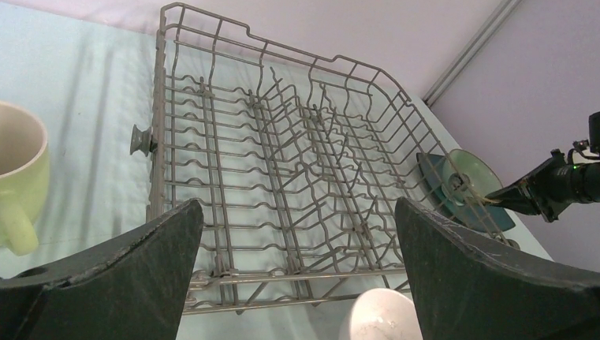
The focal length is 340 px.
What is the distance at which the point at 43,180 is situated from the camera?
0.851 ft

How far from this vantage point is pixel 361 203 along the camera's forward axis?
51.9cm

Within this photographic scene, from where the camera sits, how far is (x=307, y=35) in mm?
694

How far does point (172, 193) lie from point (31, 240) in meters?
0.162

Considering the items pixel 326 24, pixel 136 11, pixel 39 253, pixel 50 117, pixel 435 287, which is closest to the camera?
pixel 435 287

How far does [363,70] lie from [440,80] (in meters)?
0.274

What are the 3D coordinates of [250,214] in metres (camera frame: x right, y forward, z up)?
(-0.061, 0.415, -0.054)

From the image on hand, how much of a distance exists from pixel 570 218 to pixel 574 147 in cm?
29.3

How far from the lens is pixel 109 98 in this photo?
1.453ft

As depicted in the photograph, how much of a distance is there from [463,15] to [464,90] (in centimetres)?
20.2

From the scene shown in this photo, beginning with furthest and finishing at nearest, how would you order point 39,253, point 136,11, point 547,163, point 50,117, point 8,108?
point 136,11
point 547,163
point 50,117
point 39,253
point 8,108

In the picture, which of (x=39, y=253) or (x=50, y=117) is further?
(x=50, y=117)

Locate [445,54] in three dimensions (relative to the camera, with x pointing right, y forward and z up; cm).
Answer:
(38.1, 87.8, 30.4)

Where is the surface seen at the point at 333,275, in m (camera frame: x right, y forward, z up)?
(0.033, 0.340, -0.106)

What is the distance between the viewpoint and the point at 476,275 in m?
0.080

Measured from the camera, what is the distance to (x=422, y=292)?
116mm

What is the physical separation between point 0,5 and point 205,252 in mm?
461

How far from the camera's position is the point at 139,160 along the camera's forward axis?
398 millimetres

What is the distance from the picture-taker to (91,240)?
0.316 meters

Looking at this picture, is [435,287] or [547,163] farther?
[547,163]

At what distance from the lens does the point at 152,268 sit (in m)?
0.100

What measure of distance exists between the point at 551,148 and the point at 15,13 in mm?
1015

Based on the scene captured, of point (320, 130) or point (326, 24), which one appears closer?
point (320, 130)
